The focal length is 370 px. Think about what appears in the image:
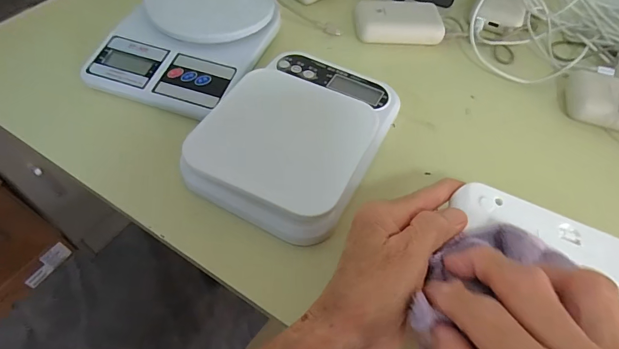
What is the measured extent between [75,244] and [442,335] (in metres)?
1.09

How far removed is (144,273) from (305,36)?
0.83 meters

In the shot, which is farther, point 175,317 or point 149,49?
point 175,317

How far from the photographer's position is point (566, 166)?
0.35 m

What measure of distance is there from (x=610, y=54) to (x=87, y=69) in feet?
1.92

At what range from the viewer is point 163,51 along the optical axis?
1.277 ft

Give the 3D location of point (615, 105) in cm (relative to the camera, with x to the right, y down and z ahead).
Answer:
(30.4, -6.8, 36.9)

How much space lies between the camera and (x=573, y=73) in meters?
0.42

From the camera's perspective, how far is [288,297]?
0.27 meters

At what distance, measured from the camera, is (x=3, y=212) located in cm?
86.2

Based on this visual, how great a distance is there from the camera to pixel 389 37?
44.8 cm

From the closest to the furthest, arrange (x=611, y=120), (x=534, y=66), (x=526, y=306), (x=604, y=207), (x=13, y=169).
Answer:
(x=526, y=306), (x=604, y=207), (x=611, y=120), (x=534, y=66), (x=13, y=169)

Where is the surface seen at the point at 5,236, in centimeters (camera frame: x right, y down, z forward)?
(-73.4, 15.0, 89.7)

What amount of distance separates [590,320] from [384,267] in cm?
9.5

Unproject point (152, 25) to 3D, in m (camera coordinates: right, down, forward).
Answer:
(-0.170, -0.161, 0.402)

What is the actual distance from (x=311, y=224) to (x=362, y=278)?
0.08 m

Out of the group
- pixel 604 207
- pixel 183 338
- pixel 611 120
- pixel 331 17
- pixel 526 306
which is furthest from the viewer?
pixel 183 338

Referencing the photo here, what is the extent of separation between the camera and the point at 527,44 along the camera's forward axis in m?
0.46

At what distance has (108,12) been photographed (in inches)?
19.68

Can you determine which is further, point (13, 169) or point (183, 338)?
point (183, 338)

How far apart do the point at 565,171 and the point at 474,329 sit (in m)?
0.26

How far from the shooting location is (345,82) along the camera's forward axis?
377 mm

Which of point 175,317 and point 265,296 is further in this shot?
point 175,317
